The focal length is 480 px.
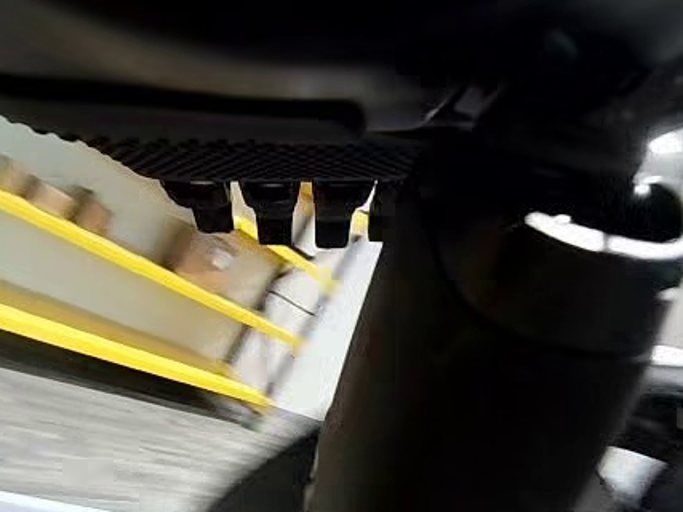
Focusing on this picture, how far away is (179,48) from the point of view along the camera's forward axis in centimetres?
5.7

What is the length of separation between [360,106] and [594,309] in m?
0.041

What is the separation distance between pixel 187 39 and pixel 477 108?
0.037 meters

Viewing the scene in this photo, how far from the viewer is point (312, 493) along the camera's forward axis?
9.9cm

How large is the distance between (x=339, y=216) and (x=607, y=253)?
0.100 meters

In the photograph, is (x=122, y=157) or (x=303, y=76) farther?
(x=122, y=157)

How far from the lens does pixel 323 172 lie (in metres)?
0.082

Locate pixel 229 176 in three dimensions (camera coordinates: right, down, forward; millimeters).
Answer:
(-22, -15, 93)

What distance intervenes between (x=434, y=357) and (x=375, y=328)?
0.011 m

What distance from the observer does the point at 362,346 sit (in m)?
0.084

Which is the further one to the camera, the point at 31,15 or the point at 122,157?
the point at 122,157

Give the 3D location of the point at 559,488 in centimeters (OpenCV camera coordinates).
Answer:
(3.5, 3.7, 7.9)

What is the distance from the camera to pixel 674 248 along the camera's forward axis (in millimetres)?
67

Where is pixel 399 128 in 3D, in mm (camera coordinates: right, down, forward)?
(7, -17, 67)

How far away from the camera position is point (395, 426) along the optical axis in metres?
0.079

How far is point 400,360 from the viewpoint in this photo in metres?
0.076

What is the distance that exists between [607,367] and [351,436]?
42mm

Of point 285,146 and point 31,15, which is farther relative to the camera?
point 285,146

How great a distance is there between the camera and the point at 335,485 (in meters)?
0.090

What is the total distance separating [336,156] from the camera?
7.6 cm
